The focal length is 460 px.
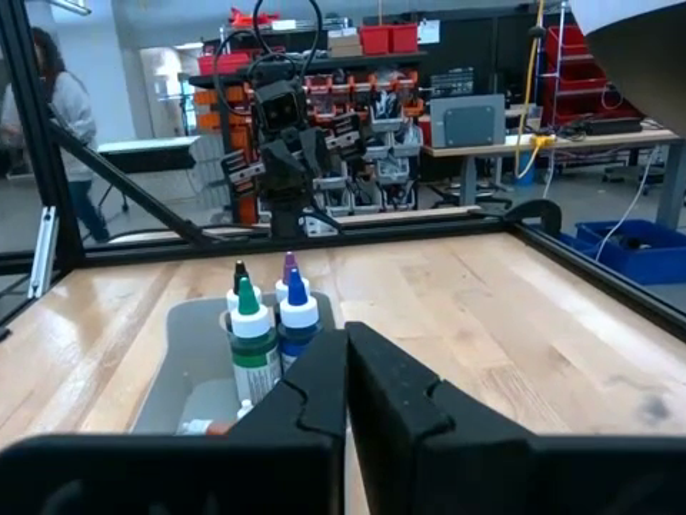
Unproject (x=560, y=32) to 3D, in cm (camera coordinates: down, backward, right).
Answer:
(-165.0, -356.1, 158.7)

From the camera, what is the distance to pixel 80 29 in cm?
391.6

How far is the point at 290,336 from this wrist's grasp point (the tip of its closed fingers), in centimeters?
24.1

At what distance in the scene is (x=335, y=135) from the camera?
591 millimetres

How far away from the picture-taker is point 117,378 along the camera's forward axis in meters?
0.43

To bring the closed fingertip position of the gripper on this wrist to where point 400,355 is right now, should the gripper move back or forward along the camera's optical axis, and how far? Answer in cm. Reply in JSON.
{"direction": "back", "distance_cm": 2.2}

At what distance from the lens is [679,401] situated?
1.234 ft

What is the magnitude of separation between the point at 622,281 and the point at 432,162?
185.0cm

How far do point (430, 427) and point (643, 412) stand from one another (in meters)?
0.38

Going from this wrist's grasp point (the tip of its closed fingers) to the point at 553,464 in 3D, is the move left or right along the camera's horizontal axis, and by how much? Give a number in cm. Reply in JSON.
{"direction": "right", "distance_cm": 1.6}

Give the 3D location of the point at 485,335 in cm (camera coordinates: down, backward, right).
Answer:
(7.8, -48.1, 14.0)

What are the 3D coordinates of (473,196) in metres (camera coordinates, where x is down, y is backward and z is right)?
(-0.310, -2.450, 0.659)

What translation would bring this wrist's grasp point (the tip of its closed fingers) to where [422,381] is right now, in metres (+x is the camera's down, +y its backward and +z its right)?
(0.002, 0.033, 0.012)

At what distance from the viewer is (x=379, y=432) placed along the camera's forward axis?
0.257ft

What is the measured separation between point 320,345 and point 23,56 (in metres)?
0.74

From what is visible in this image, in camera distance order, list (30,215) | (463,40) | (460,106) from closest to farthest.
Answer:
1. (460,106)
2. (30,215)
3. (463,40)

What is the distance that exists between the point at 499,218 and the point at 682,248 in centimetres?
190.4

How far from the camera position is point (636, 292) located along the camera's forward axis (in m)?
0.53

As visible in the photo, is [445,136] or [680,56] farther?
[445,136]

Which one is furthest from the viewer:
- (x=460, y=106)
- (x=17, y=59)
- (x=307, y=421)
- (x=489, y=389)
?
(x=460, y=106)

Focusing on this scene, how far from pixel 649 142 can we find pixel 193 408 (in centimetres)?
248.5

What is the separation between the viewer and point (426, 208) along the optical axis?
2.39 meters

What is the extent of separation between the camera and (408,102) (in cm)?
209.3

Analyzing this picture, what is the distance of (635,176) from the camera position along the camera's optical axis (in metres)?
3.65

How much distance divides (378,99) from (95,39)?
3.29 m

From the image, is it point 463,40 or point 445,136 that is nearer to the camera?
point 445,136

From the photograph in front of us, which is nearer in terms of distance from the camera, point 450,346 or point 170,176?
point 450,346
